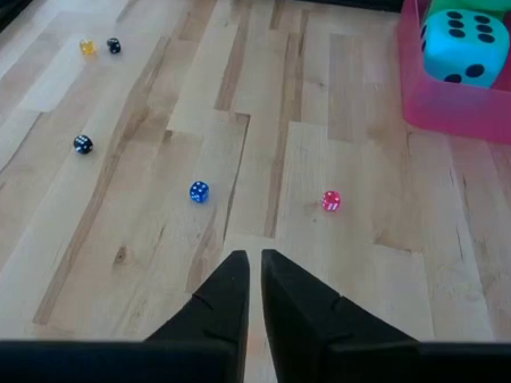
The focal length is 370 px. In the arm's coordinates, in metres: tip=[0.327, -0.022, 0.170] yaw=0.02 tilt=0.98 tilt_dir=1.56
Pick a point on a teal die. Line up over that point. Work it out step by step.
Teal die: pixel (466, 46)
Spot straight below the gripper: (228, 380)
Offset right in the image ≈ 0.245 m
Offset up in the image ≈ 0.298 m
Image right, in the arm's axes = (cos(yaw), sin(yaw)) = (cos(0.02), sin(0.02)) = (1.000, 0.020)
Image up, in the arm's axes = (-sin(yaw), cos(yaw)) = (-0.020, 1.000)
Move = offset right * image right + offset up * image up = 0.245 * (1.000, 0.020) + 0.298 * (-0.020, 1.000) = (0.239, 0.303) m
New position = tip + move = (0.327, -0.022) + (0.239, 0.303) = (0.566, 0.281) m
Length of the move = sqrt(0.239^2 + 0.303^2) = 0.386 m
Lined up before moving (within 0.02 m)? 0.386 >= 0.02, so no
